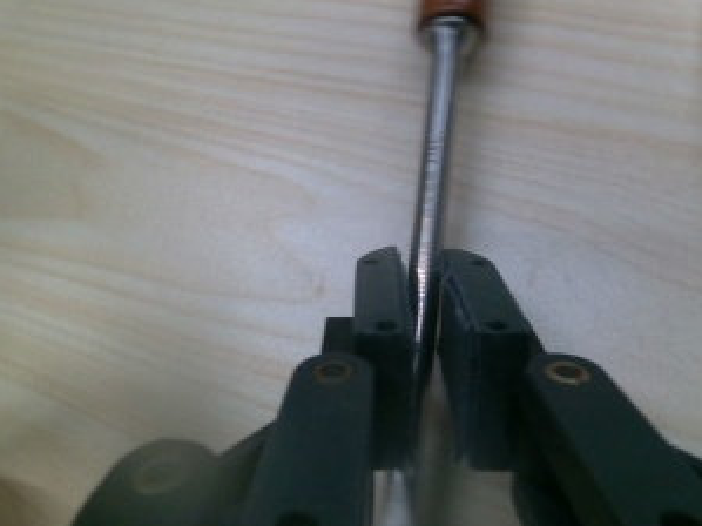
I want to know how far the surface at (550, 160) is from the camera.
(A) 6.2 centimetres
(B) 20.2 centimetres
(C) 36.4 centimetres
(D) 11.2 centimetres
D

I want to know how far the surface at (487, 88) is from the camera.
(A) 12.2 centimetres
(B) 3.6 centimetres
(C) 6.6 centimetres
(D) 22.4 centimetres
A

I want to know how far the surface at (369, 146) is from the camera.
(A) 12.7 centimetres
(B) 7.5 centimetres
A

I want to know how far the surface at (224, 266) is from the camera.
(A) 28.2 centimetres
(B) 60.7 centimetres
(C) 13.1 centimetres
C

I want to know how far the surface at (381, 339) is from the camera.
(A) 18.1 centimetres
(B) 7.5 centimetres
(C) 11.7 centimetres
B

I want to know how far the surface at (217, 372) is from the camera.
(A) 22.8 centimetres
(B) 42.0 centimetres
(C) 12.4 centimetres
C

